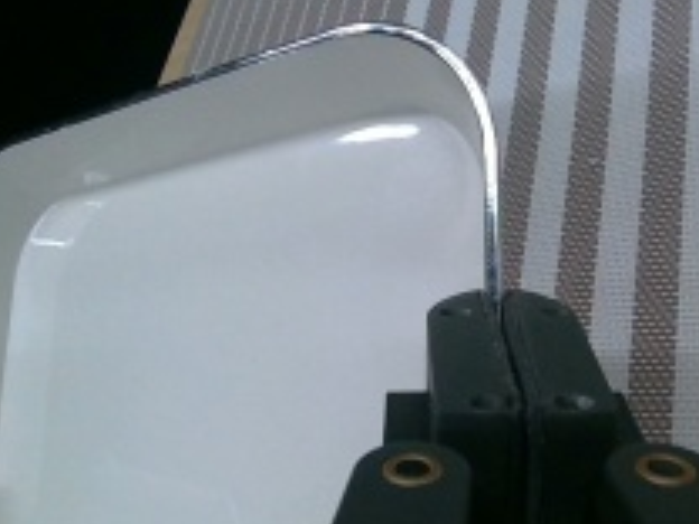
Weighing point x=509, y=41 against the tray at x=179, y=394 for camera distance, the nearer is the tray at x=179, y=394.
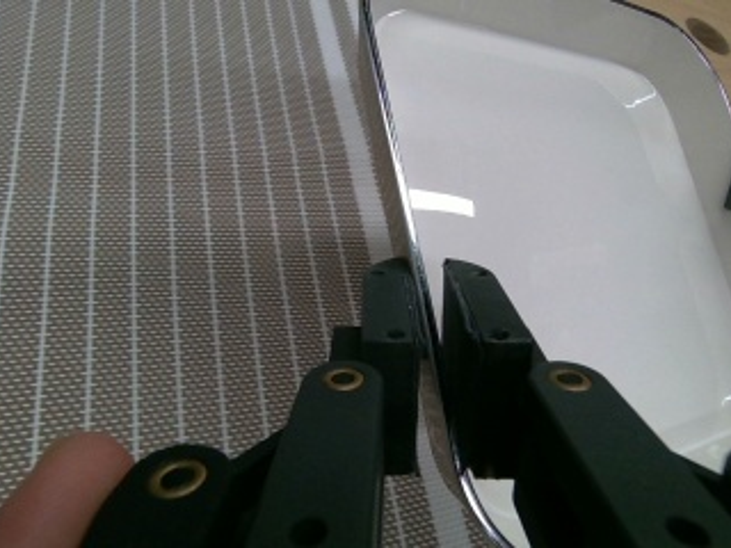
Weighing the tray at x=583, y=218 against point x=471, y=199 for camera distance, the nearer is point x=471, y=199.
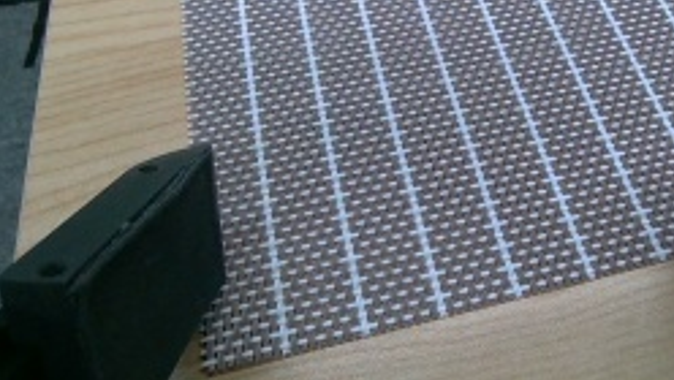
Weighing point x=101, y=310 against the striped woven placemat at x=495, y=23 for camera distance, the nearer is point x=101, y=310.
